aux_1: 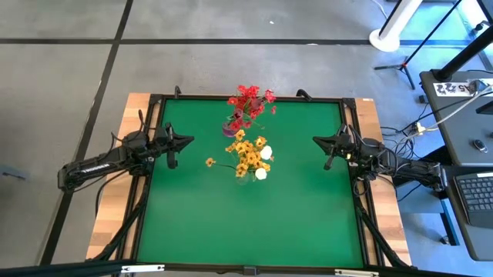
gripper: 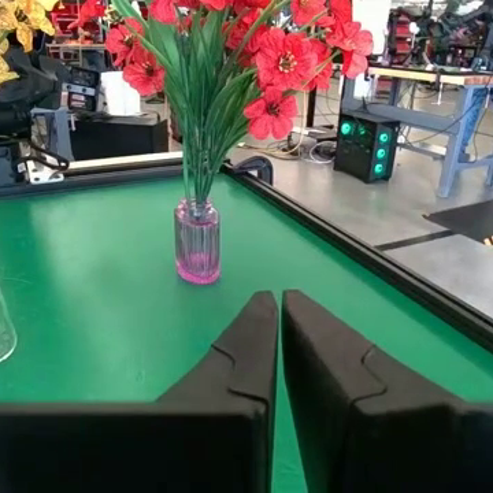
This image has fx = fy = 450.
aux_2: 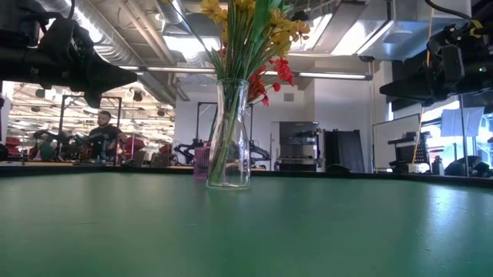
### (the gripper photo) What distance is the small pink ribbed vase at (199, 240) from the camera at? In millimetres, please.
433 mm.

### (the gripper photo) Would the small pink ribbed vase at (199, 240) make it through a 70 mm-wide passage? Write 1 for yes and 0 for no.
1

